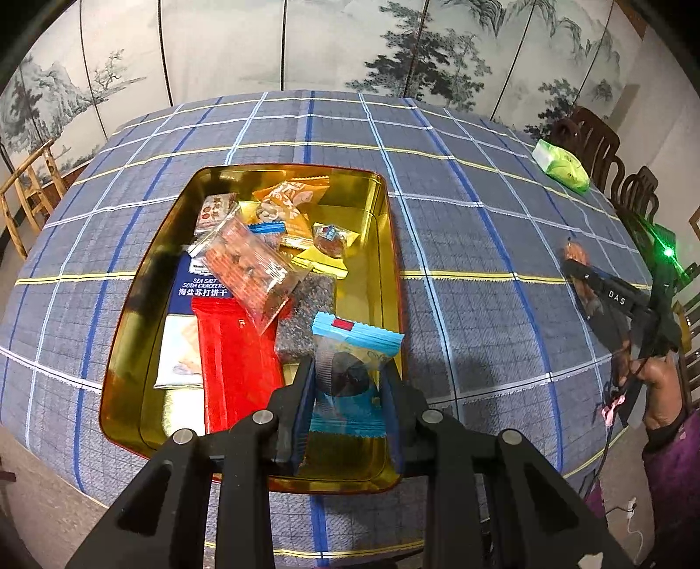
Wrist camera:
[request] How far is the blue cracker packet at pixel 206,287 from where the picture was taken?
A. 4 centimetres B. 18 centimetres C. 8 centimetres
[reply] B. 18 centimetres
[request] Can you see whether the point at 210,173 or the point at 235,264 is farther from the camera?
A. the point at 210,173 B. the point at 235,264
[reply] A. the point at 210,173
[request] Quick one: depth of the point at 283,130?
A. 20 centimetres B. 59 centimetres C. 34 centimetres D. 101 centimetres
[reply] C. 34 centimetres
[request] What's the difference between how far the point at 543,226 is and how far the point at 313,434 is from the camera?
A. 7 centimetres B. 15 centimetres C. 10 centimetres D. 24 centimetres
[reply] B. 15 centimetres
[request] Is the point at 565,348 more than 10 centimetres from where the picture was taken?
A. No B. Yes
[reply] B. Yes
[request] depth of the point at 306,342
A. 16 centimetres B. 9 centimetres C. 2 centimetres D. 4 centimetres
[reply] A. 16 centimetres
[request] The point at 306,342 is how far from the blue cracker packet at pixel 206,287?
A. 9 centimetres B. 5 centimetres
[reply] A. 9 centimetres
